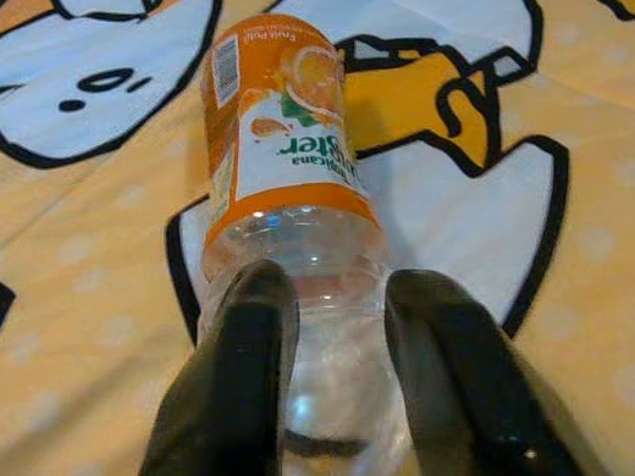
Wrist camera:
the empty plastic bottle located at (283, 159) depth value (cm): 13.8
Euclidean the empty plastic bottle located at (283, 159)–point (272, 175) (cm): 0.7
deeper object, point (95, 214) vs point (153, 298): point (95, 214)
